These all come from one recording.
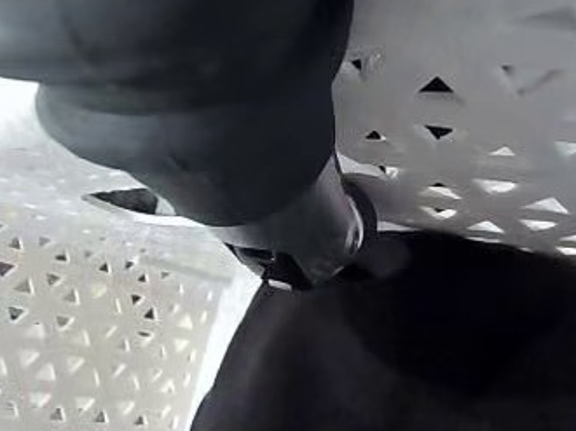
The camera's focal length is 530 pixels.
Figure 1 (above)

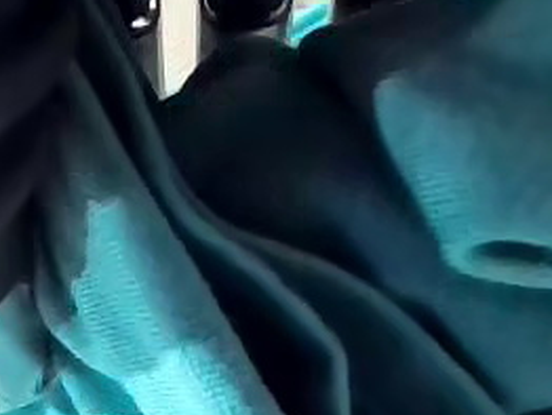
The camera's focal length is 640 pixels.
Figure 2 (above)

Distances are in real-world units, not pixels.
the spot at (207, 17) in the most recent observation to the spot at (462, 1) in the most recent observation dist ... 3.3 centimetres
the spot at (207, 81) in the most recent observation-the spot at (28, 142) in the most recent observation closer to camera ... The spot at (28, 142) in the most recent observation
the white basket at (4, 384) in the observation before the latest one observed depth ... 22.2 centimetres
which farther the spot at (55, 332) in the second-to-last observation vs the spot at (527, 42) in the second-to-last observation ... The spot at (55, 332) in the second-to-last observation
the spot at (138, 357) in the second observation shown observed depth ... 6.8 centimetres
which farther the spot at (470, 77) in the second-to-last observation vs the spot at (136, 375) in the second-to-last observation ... The spot at (136, 375) in the second-to-last observation
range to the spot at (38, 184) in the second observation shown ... 6.9 centimetres
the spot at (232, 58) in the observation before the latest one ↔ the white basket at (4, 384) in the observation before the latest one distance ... 21.0 centimetres
